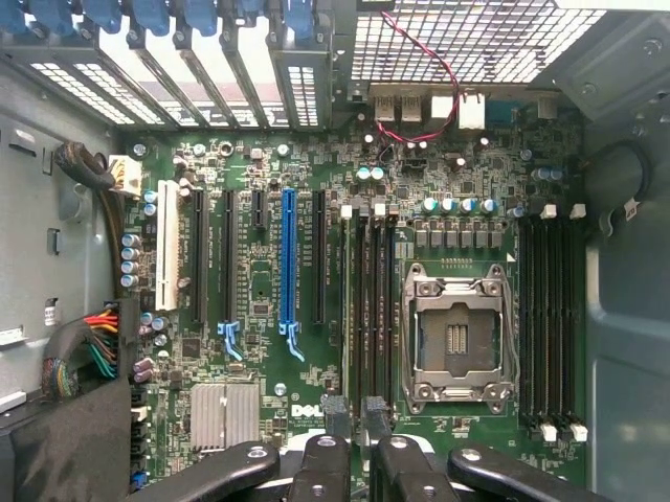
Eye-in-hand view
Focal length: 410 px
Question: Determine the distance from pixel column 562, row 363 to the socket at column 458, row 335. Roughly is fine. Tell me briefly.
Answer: roughly 76 mm

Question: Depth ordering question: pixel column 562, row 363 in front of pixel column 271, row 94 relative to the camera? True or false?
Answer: false

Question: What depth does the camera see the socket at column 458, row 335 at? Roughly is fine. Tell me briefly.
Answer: 283 mm, roughly.

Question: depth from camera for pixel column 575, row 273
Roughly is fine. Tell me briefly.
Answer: Approximately 287 mm.

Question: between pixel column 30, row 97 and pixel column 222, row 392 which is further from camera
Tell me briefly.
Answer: I'd go with pixel column 222, row 392.

